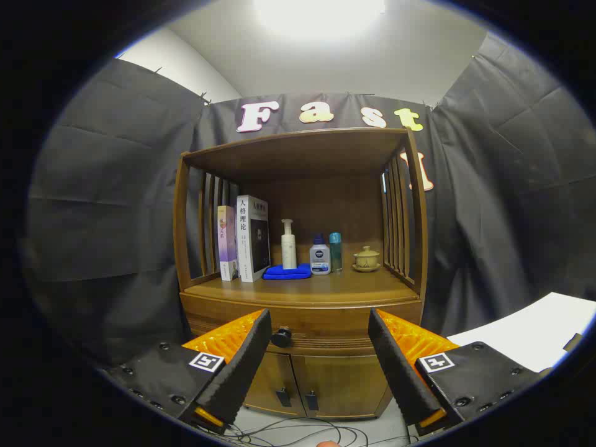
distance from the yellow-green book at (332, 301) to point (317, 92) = yellow-green book not found
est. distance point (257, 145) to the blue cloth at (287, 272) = 389 mm
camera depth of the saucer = 560 mm
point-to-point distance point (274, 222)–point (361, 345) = 544 mm
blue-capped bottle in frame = YES
